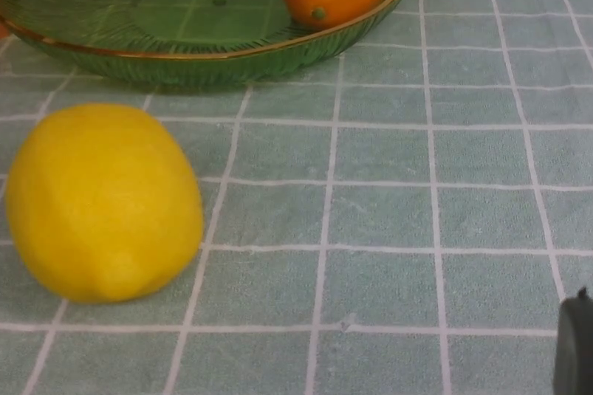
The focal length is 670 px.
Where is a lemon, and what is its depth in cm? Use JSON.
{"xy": [103, 193], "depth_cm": 23.1}
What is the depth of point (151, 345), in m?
0.245
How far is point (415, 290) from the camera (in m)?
0.267
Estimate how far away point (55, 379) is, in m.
0.235
